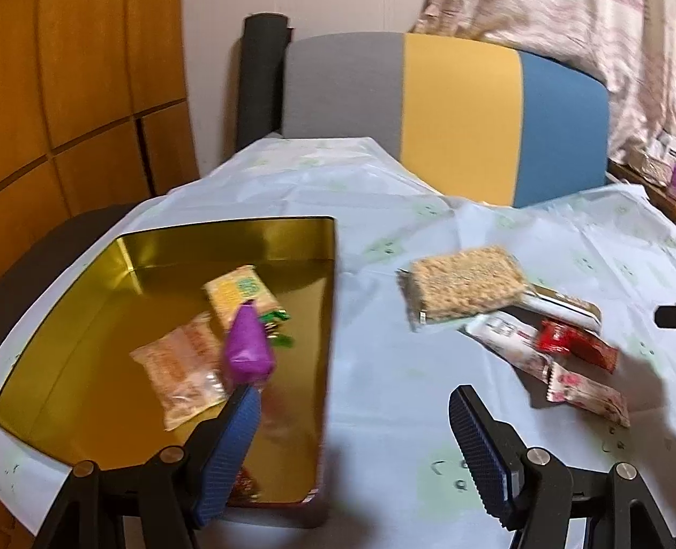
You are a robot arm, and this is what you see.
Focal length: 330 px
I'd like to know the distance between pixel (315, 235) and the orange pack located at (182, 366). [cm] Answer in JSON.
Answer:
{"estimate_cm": 19.2}
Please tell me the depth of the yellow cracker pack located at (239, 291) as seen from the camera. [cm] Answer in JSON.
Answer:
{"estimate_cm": 28.2}
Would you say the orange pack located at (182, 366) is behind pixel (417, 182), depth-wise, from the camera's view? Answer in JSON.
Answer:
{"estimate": false}
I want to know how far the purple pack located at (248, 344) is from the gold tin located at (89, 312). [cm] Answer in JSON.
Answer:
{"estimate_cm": 24.6}
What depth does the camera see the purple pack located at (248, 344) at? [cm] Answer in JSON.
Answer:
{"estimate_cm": 18.7}
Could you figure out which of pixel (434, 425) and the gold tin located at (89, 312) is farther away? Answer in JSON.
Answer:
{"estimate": "gold tin located at (89, 312)"}
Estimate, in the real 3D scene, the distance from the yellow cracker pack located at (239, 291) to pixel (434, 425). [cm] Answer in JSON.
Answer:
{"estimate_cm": 19.4}
